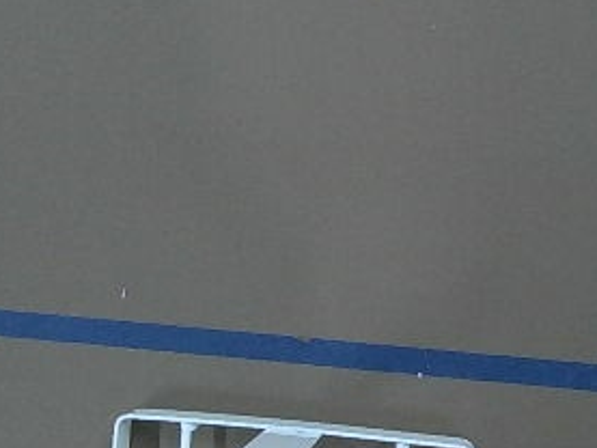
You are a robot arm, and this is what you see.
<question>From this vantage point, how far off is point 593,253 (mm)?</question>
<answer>352</answer>
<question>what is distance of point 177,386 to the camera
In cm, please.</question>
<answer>38.0</answer>
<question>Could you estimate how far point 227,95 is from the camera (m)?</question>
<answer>0.380</answer>
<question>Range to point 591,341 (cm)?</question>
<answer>35.1</answer>
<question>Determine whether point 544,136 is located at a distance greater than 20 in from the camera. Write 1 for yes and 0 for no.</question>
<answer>0</answer>
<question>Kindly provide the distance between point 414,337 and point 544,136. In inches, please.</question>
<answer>3.4</answer>
